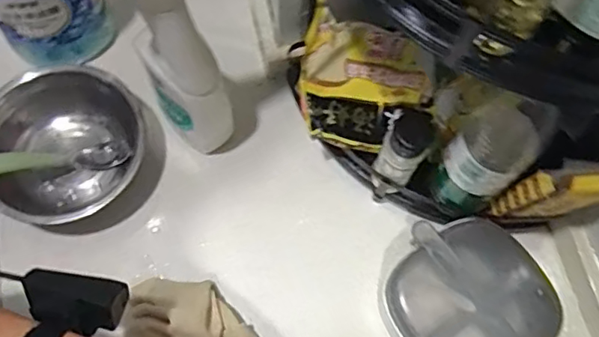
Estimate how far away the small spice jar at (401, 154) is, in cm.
51.7
